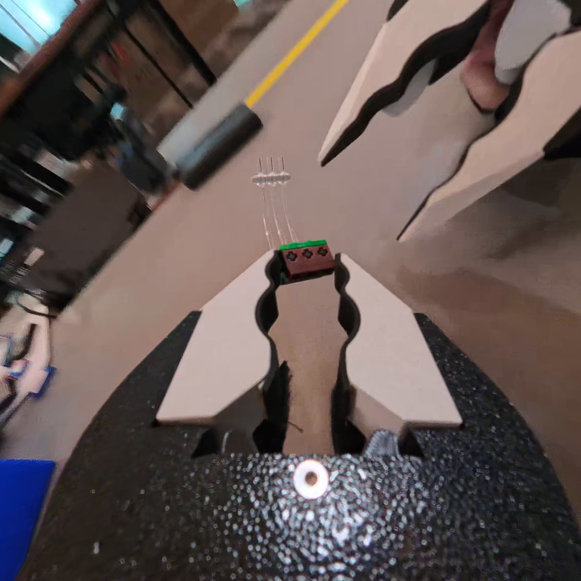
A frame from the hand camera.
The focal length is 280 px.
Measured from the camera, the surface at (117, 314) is 35.3 cm away.
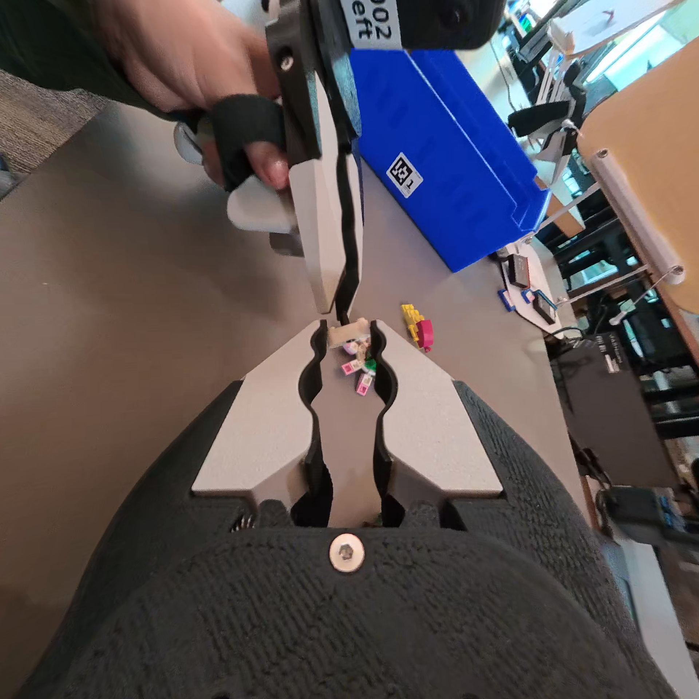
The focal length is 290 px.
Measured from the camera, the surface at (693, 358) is 124.1 cm away.
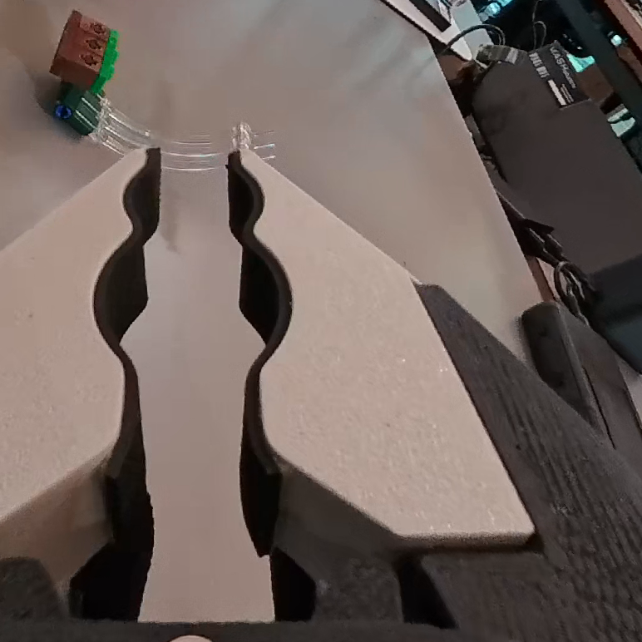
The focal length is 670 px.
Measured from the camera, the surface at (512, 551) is 7.2 cm away.
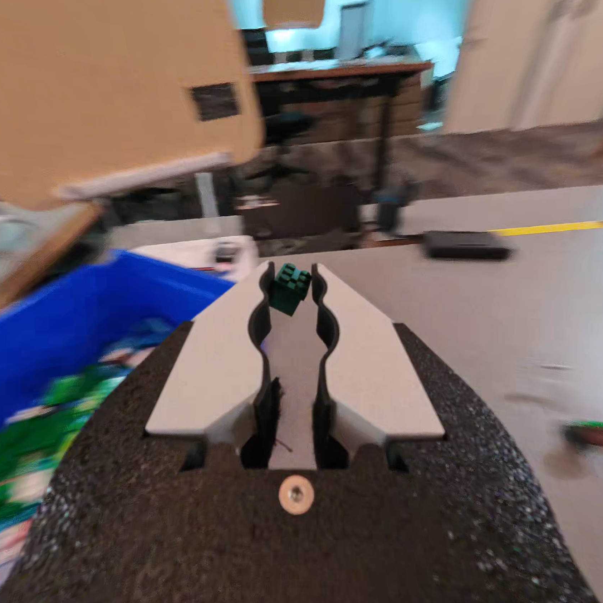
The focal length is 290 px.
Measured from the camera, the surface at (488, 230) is 54.5 cm away.
